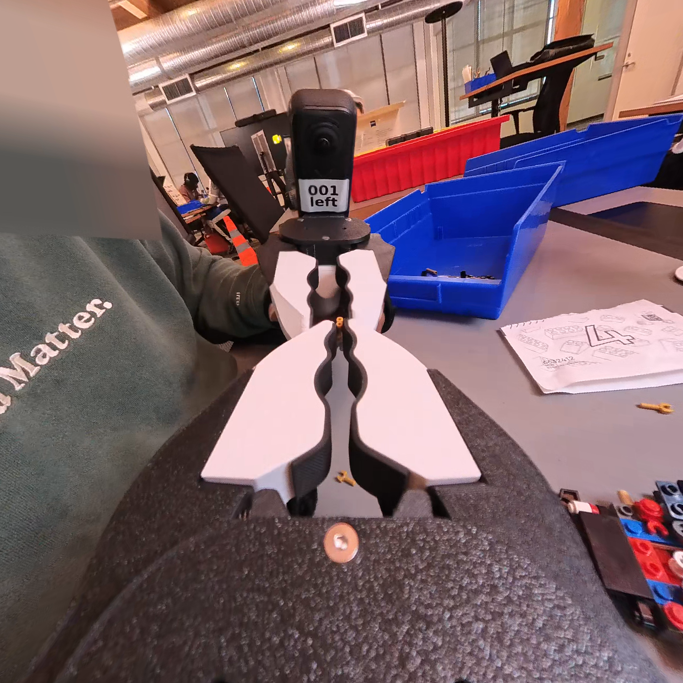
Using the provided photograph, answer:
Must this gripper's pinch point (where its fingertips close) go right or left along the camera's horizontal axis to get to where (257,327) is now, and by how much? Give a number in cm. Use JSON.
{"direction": "left", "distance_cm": 11.4}

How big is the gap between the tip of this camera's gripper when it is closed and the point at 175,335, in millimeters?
224

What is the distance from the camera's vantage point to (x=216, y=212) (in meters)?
4.14

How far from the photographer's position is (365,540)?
5.0 cm

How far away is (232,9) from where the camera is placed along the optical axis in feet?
12.38

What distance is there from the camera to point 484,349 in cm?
28.1

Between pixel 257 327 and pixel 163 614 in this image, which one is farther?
pixel 257 327

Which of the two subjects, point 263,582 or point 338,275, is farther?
point 338,275

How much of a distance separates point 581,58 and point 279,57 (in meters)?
4.86

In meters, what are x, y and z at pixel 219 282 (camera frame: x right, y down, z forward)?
(-0.167, -0.081, 0.392)

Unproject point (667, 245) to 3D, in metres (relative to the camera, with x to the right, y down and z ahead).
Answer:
(0.399, -0.117, 0.351)

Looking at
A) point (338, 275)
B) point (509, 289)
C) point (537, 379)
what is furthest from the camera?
point (509, 289)

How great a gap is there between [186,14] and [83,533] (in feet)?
19.68

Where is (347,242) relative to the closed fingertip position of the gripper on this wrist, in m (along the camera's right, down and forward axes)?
(0.005, -0.065, 0.069)

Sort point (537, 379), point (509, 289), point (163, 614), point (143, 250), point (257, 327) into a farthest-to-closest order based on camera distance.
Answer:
1. point (257, 327)
2. point (509, 289)
3. point (143, 250)
4. point (537, 379)
5. point (163, 614)

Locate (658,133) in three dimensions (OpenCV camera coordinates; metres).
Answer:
(0.538, -0.353, 0.487)

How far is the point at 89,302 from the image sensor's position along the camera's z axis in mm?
209

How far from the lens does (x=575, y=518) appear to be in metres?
0.15

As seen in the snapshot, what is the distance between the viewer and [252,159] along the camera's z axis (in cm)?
478.2

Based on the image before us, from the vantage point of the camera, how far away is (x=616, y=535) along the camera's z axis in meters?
0.13

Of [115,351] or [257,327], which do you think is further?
[257,327]

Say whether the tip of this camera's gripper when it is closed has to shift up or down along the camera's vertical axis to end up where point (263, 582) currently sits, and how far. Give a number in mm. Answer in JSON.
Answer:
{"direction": "down", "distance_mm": 46}

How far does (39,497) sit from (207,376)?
0.17 metres

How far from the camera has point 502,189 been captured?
0.47 m

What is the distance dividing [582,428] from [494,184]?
42.9cm

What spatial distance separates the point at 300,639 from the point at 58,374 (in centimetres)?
22.0

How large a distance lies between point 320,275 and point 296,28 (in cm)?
615.7
